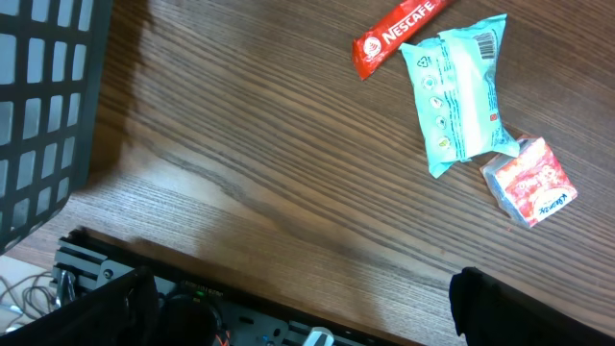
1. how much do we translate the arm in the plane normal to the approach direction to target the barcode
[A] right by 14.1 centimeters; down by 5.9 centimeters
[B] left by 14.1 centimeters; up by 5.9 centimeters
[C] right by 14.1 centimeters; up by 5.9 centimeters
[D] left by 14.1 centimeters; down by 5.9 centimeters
[C] right by 14.1 centimeters; up by 5.9 centimeters
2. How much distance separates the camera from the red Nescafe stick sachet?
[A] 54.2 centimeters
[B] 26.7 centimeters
[B] 26.7 centimeters
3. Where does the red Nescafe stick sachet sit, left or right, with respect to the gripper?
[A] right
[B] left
[A] right
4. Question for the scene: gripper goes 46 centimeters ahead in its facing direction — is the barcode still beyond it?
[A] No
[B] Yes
[A] No
